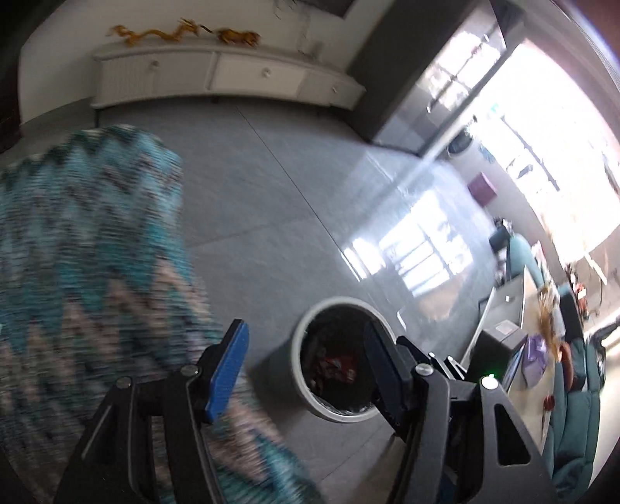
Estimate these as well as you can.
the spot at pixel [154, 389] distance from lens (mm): 63
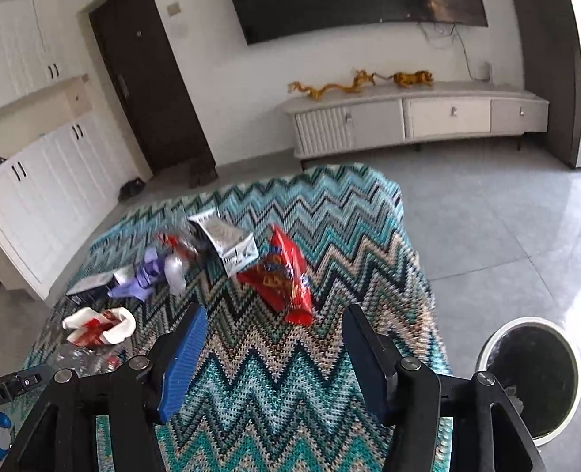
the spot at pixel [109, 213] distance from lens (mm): 2097
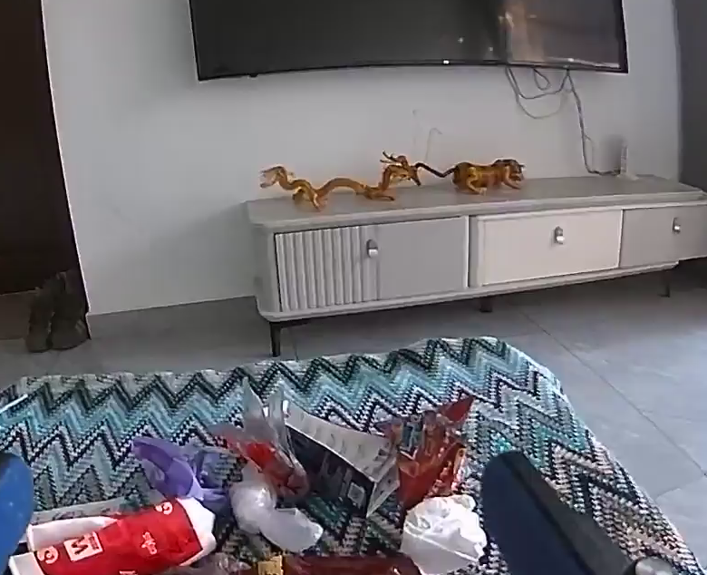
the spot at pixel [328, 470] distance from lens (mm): 395
